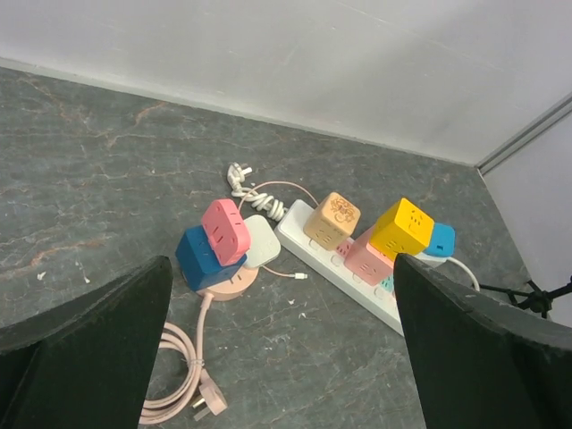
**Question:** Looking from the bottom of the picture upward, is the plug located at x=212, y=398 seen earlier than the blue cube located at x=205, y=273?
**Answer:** Yes

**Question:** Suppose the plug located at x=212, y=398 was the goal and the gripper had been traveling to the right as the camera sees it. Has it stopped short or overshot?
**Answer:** Overshot

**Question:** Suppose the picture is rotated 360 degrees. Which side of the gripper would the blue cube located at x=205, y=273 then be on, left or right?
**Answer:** Left

